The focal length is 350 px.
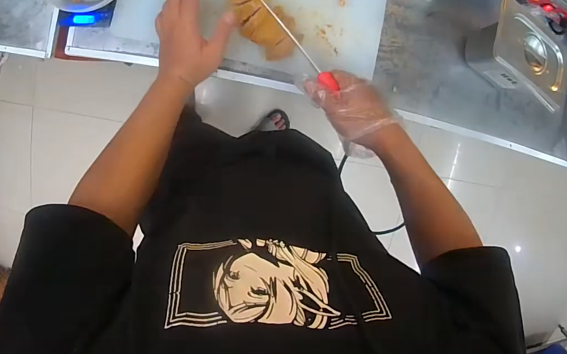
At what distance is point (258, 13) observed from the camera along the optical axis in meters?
0.481

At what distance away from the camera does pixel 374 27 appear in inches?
20.16

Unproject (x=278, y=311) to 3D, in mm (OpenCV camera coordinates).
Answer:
(0, 94, 229)

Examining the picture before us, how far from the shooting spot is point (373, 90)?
43.0 cm

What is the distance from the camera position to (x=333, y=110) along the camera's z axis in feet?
1.438

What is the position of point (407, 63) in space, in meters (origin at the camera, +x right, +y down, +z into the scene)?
(0.217, -0.184, 0.538)

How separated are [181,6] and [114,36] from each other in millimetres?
172

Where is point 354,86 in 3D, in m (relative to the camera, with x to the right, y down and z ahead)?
(0.096, -0.114, 0.434)

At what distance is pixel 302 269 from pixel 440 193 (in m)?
0.234

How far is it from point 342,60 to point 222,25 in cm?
20.2

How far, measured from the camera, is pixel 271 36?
19.44 inches

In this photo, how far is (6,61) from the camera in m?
1.148

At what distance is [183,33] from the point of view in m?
0.409

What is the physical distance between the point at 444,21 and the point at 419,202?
1.112 feet

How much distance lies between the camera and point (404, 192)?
1.402 ft

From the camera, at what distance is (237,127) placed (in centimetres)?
139.2
